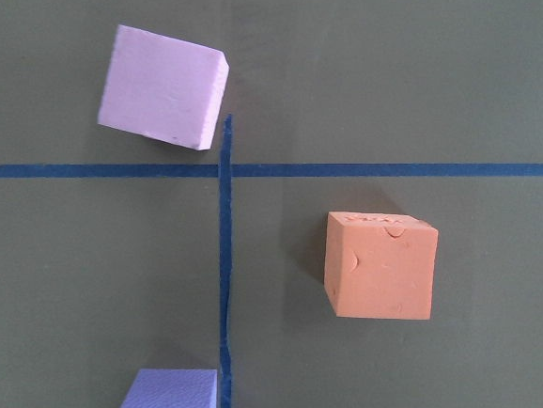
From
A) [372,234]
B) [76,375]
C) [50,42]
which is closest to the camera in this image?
[372,234]

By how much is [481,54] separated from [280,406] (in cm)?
31.2

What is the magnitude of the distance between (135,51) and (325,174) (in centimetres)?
15.6

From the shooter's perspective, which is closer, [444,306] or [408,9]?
[408,9]

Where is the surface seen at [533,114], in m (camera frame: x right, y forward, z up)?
(0.199, 0.328, 0.068)

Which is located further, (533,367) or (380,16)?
(533,367)

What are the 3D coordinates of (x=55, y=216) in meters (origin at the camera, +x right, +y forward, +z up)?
(-0.160, 0.326, -0.009)

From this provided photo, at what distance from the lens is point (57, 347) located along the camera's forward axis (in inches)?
13.33

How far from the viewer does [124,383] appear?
344mm

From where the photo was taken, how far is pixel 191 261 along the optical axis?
33.3 cm

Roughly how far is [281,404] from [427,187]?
0.678 ft

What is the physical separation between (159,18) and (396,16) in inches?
6.73

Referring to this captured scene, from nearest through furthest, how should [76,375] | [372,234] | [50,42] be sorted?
[372,234] → [50,42] → [76,375]

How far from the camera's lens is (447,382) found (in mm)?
353

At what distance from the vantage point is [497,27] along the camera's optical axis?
31.9 centimetres

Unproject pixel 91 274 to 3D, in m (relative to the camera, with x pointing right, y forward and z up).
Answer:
(-0.136, 0.332, -0.054)

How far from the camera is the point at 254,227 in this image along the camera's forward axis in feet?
1.089

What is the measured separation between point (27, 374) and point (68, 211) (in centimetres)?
13.3

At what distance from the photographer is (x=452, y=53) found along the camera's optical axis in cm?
32.0

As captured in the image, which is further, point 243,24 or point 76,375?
point 76,375

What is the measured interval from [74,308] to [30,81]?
170 mm

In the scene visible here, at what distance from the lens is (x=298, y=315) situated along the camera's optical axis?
34.1 cm

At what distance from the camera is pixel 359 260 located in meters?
0.274
